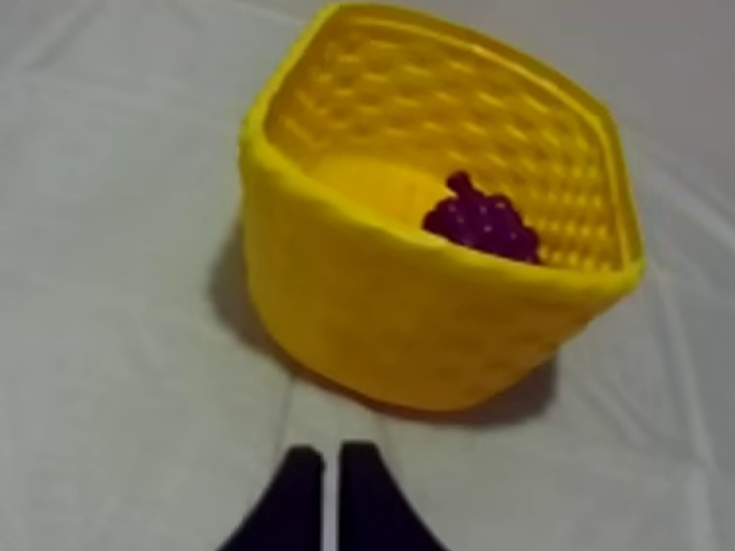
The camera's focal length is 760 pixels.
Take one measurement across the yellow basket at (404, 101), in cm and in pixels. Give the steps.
Real size ~ 15.8 cm
Edges: (245, 126), (605, 306)
Size in the image = sqrt((605 - 245)**2 + (306 - 126)**2) = 402 px
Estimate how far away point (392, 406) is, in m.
0.349
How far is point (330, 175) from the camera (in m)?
0.453
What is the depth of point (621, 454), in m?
0.367
